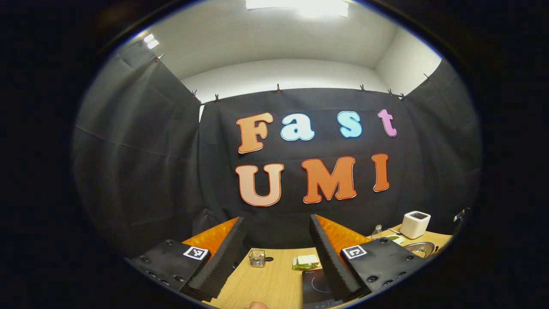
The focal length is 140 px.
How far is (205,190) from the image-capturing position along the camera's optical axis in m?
0.854

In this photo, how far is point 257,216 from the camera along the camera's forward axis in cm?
80.5

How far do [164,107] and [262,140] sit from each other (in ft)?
2.336

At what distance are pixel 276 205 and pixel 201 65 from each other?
9.961 feet

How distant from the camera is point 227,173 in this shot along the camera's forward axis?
3.031ft

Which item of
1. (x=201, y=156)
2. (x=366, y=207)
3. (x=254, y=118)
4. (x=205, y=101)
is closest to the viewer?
(x=366, y=207)

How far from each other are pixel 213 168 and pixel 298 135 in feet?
2.167

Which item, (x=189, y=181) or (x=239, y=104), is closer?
(x=189, y=181)

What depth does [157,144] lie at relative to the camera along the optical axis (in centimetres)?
52.2

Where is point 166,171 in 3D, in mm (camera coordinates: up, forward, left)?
(-90, 569, 579)

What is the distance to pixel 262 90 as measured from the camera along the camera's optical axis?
111.6 centimetres

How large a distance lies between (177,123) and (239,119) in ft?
1.600

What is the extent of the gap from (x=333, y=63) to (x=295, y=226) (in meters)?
3.081

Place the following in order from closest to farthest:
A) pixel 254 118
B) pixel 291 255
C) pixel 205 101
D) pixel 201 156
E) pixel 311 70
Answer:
1. pixel 291 255
2. pixel 201 156
3. pixel 254 118
4. pixel 205 101
5. pixel 311 70

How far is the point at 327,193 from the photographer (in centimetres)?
76.0

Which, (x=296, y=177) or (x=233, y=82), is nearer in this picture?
(x=296, y=177)

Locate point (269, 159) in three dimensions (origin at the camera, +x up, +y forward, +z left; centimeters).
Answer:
(-2.3, 89.2, 3.2)

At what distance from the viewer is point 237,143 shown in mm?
971

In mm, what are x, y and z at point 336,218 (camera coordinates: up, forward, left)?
(-440, 716, -391)

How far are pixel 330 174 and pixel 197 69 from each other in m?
3.169

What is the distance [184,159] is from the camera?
29.30 inches

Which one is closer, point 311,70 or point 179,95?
point 179,95

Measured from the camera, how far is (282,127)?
3.110 ft
